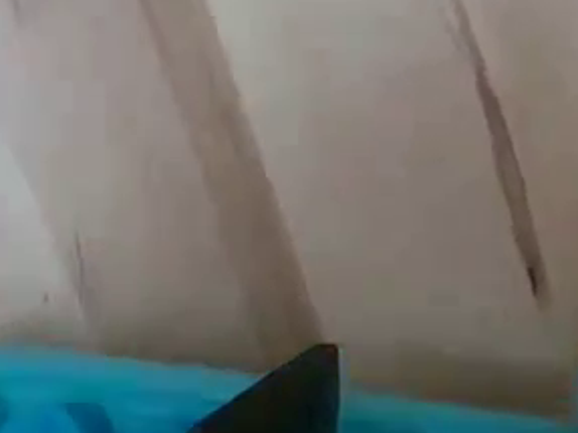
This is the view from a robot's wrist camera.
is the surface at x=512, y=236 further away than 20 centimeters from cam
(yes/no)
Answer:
no
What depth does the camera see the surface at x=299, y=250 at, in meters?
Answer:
0.119 meters from the camera.
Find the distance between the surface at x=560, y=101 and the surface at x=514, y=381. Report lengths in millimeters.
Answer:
It comes to 51 millimeters.
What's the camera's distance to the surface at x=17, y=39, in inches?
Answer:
It's about 4.9 inches away.
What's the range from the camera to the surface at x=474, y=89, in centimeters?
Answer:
Looks like 10.5 centimeters.
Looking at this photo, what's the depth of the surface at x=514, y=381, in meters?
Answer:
It's about 0.113 meters away.
